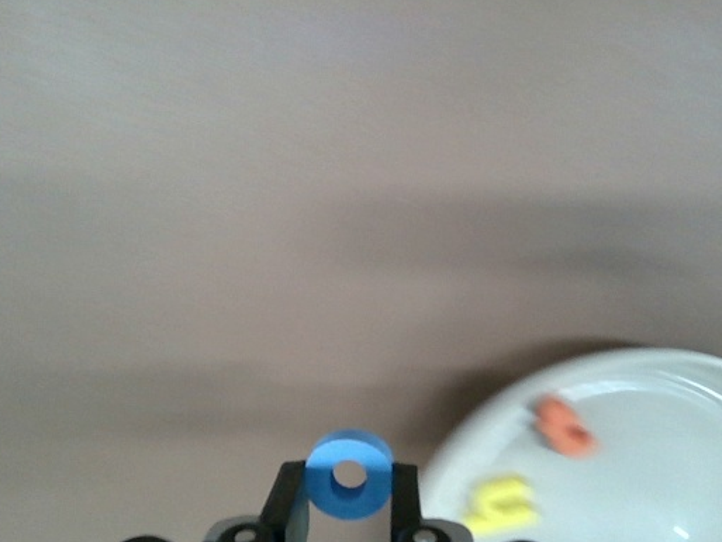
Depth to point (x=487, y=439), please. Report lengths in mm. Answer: 226
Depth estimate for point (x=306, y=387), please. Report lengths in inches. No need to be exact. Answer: 10
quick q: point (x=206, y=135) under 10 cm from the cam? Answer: Nope.
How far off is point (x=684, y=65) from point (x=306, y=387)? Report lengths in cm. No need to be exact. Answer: 20
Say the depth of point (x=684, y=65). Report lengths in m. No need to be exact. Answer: 0.21
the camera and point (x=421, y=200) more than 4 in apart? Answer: Yep.
